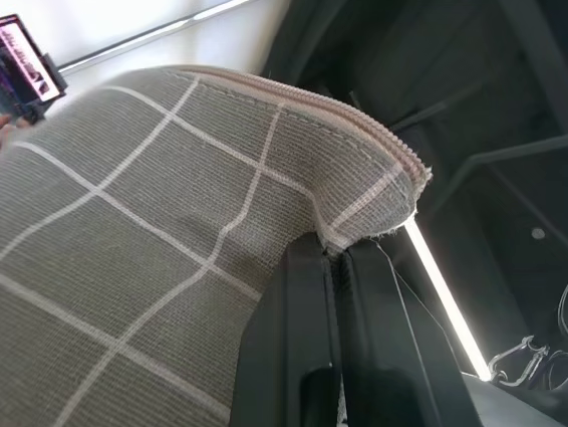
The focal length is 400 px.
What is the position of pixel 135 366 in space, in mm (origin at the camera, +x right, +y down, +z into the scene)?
(-31, 32, 83)

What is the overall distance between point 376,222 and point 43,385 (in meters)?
0.08

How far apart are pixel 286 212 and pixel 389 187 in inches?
1.22

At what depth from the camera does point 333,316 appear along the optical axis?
6.8 centimetres

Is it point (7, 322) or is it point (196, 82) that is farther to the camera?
point (196, 82)

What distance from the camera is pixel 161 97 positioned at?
0.13 m

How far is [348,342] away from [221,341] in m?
0.03

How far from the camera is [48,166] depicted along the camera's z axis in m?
0.12

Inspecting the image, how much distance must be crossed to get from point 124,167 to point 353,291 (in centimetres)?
8.2

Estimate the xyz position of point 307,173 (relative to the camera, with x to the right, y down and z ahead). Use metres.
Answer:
(0.006, -0.011, 0.104)

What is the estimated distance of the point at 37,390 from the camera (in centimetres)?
8.1

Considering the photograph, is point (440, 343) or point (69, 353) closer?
point (440, 343)

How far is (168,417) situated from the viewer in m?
0.07

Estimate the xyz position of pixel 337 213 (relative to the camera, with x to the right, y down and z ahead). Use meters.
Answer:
(0.012, 0.000, 0.088)

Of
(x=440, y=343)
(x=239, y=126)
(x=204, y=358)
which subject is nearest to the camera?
(x=440, y=343)

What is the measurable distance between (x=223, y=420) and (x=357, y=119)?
7.4cm

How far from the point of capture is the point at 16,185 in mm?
115

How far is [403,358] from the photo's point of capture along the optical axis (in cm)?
6.1

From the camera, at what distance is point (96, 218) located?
0.11 meters

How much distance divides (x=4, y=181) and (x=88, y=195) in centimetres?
2.7

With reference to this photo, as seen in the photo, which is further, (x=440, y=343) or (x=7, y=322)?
(x=7, y=322)

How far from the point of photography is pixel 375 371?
60 mm

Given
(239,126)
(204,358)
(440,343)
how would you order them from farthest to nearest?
(239,126)
(204,358)
(440,343)
